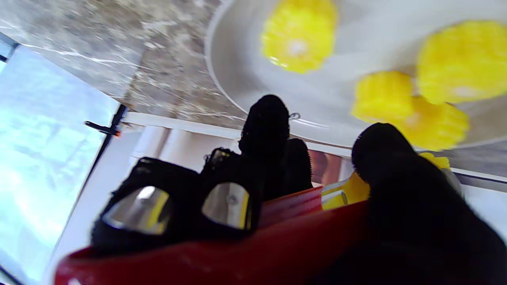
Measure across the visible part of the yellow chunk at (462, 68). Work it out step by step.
Physical span ≈ 4.8 cm
Edges: (462, 23), (462, 101)
Span in the image = 101 − 23 = 78 px
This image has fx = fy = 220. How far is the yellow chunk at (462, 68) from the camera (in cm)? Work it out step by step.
Distance = focal length × physical span ÷ span in the image = 220 × 4.8 ÷ 78 = 13.5 cm
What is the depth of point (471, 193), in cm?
41.8
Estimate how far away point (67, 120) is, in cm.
170.1
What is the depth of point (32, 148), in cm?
173.9
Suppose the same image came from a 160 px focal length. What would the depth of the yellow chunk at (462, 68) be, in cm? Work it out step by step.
Distance = focal length × physical span ÷ span in the image = 160 × 4.8 ÷ 78 = 9.8 cm
